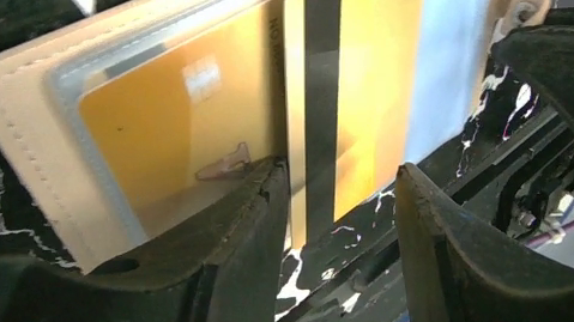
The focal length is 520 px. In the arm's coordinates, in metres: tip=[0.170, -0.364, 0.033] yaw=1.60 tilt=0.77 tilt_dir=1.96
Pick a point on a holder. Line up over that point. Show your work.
Holder: at (17, 129)
Spot straight below the gripper: (312, 151)
Gap right in the picture ≈ -0.067 m
Gap up in the picture ≈ 0.040 m
Picture right, in the arm's axes = (cos(yaw), sin(yaw)) = (cos(1.60), sin(1.60)) = (-0.029, 1.000)
Picture up, in the arm's axes = (-sin(yaw), cos(yaw)) = (-1.000, -0.029)
Move = gap right × picture right + gap up × picture up = -0.067 × (-0.029, 1.000) + 0.040 × (-1.000, -0.029) = (-0.038, -0.068) m
Goal = tip + move = (0.170, -0.364) + (-0.038, -0.068) = (0.132, -0.432) m
Length of the move = √((-0.038)² + (-0.068)²) = 0.078 m
Lined up already (within 0.02 m)? 0.078 ≥ 0.02, so no
